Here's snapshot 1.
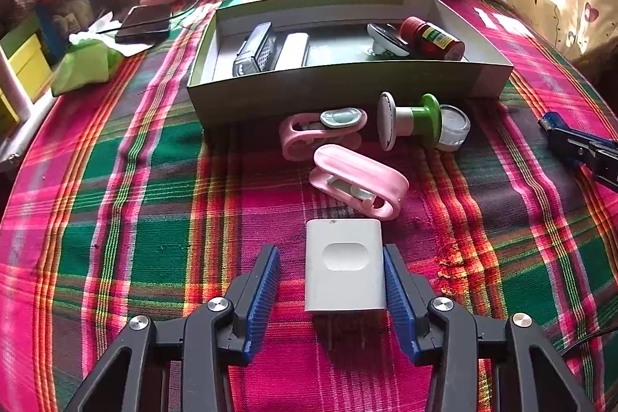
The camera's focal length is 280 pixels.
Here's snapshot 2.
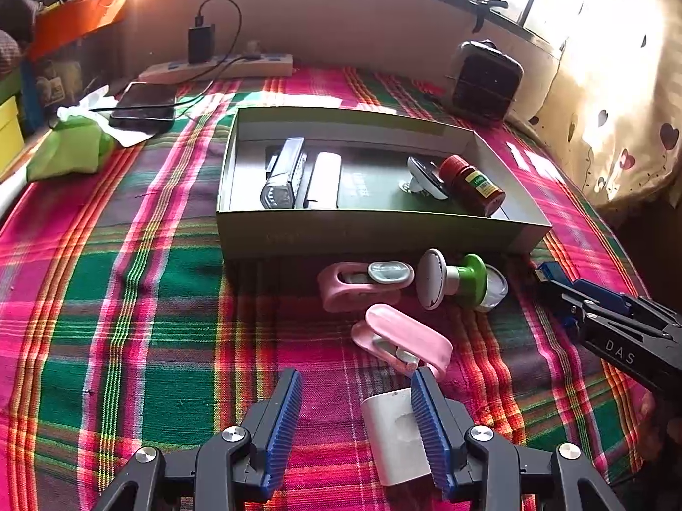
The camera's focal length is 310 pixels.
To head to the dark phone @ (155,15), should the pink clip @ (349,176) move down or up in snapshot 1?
up
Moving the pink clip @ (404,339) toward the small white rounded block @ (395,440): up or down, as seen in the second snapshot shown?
down
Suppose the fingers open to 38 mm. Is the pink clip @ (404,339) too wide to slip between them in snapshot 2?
No
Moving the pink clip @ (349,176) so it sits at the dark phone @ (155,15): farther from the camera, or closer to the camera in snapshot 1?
farther
